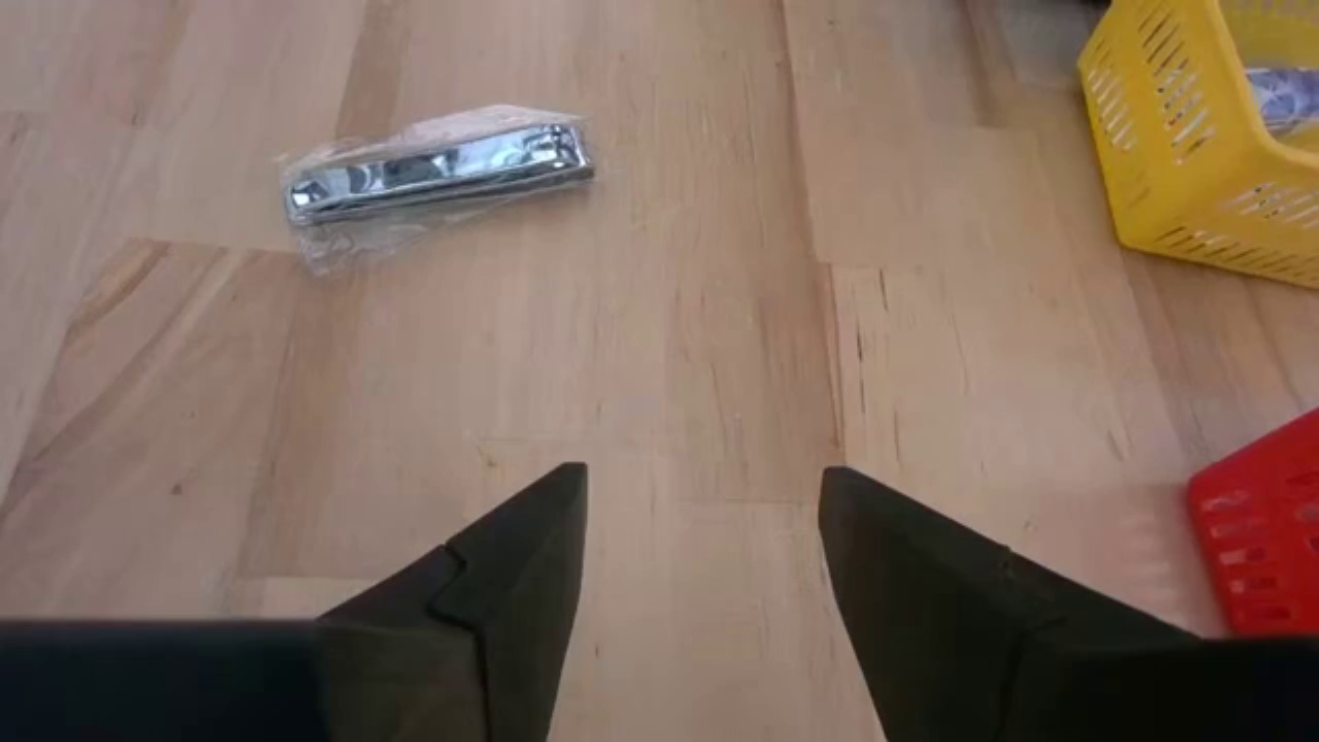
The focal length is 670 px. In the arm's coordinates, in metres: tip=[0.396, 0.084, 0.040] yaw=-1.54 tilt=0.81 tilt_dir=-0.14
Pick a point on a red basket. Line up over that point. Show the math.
Red basket: pixel (1252, 495)
Going straight down, the gripper lands at: (660, 548)
Gap right in the image ≈ 0.150 m
Gap up in the image ≈ 0.014 m
Image right, in the arm's axes = (cos(yaw), sin(yaw)) = (cos(-1.54), sin(-1.54)) = (0.031, -1.000)
Image up, in the arm's axes = (-sin(yaw), cos(yaw)) = (1.000, 0.031)
Move = gap right * image right + gap up * image up = 0.150 * (0.031, -1.000) + 0.014 * (1.000, 0.031) = (0.019, -0.150) m
Target = tip + move = (0.396, 0.084) + (0.019, -0.150) = (0.415, -0.066) m
Distance to move = sqrt(0.019^2 + (-0.150)^2) = 0.151 m
Lined up before the move (within 0.02 m)? 0.151 >= 0.02, so no
